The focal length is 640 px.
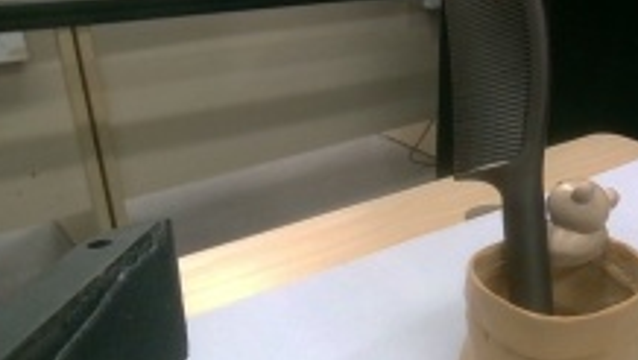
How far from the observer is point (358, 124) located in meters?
1.757

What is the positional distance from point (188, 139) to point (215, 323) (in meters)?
1.211

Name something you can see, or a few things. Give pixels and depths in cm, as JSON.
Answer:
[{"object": "bear", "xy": [580, 226], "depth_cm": 25.6}]

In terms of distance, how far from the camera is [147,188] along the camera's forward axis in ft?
4.984

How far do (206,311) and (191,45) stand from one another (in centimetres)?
117.4

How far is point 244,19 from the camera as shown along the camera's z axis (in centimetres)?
149.3

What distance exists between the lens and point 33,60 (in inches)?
51.07

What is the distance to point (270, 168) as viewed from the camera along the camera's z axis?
2198 mm

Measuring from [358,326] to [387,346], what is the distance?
0.076 ft

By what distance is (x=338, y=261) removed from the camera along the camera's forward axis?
0.444 m

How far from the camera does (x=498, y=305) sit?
227mm

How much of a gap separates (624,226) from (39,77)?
117.8cm

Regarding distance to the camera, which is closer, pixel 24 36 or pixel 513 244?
pixel 513 244

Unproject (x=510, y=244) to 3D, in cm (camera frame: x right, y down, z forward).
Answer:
(8.1, 2.7, 25.8)

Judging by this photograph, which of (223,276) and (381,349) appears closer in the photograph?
(381,349)

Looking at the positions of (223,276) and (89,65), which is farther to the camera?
(89,65)

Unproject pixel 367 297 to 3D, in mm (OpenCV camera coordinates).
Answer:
(29, 68, 366)

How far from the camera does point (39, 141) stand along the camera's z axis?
1.352 meters
